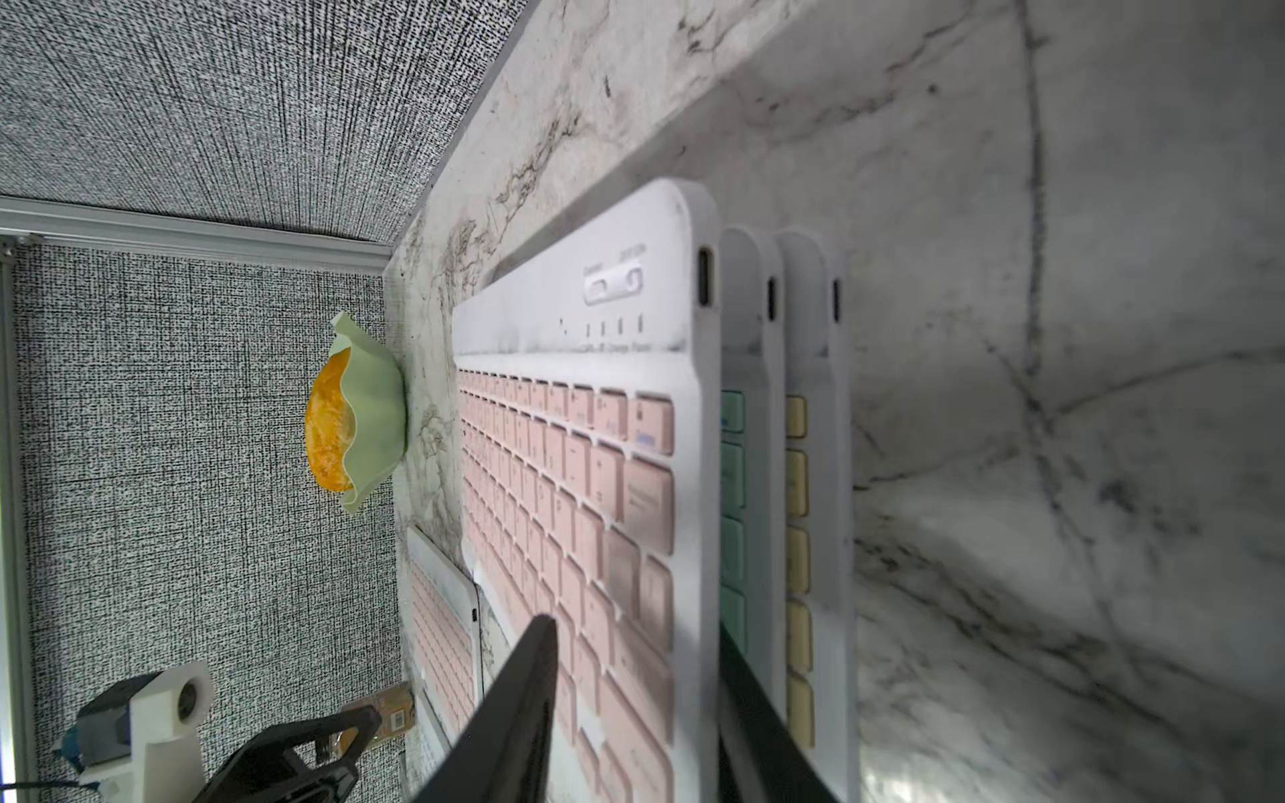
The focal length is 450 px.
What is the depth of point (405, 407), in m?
0.55
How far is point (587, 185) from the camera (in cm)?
18.6
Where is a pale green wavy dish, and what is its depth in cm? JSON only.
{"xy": [372, 389], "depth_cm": 50.1}
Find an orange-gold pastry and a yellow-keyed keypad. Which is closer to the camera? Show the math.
Orange-gold pastry: pixel (327, 422), depth ≈ 48.3 cm
Yellow-keyed keypad: pixel (796, 537), depth ≈ 10.6 cm
Compare the depths: 10.6 < 48.3
Answer: yellow-keyed keypad
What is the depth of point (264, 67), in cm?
34.0
